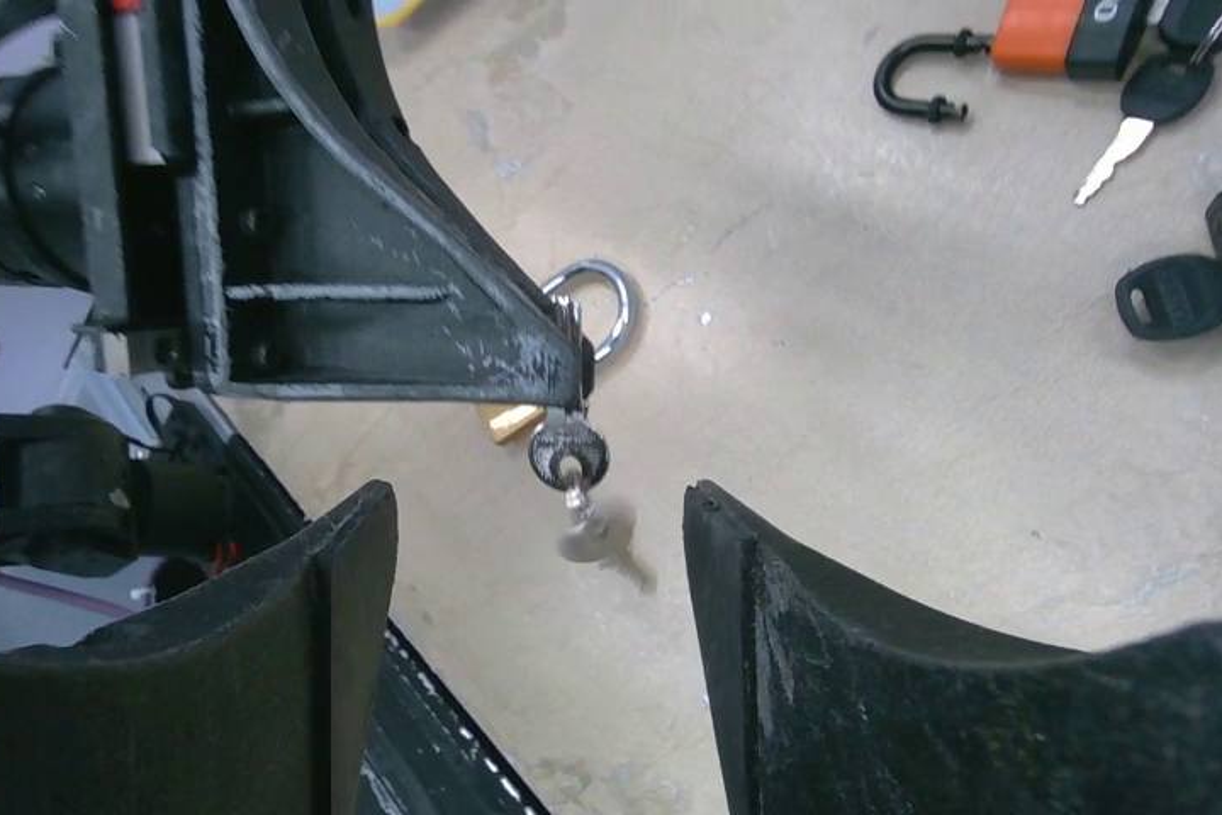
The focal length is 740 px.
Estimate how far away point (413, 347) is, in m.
0.164
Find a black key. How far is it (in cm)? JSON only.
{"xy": [1177, 297], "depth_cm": 22.6}
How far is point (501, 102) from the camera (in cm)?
42.4
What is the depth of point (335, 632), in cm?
10.2
